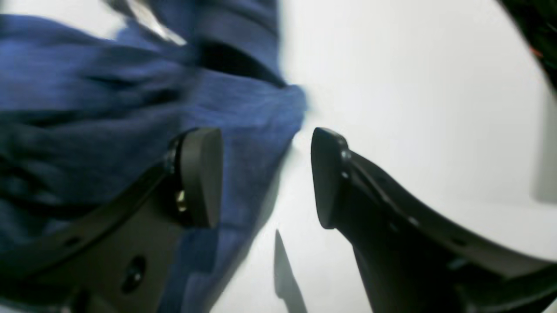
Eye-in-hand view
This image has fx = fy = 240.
Operator: depth of point column 403, row 53
Robot: 0.311 m
Operator: Estimate depth: point column 541, row 52.
Robot: 0.374 m
Operator: Which one is more in the foreground, point column 534, row 247 or point column 340, row 14?
Robot: point column 534, row 247
Operator: depth from camera for point column 388, row 146
Robot: 0.238 m
Operator: Report the depth value at point column 545, row 143.
Robot: 0.276 m
Operator: how far point column 388, row 146 from point column 534, row 247
Robot: 0.155 m
Operator: Length of the straight line joining point column 541, row 52 and point column 403, row 53?
Robot: 0.268 m
